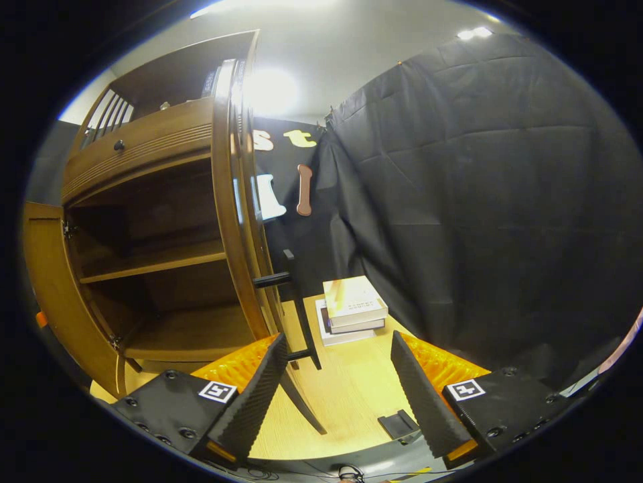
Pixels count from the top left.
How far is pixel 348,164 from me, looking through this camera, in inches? 45.9 inches
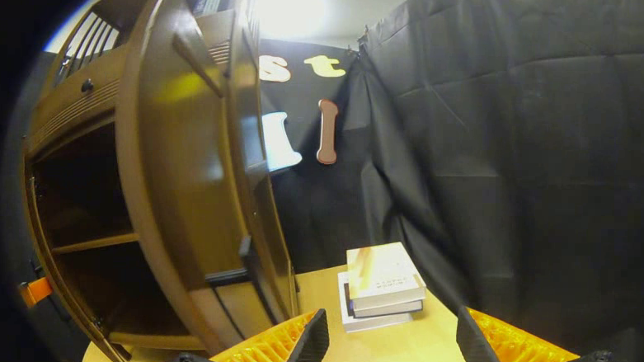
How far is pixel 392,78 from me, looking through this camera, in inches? 40.9 inches
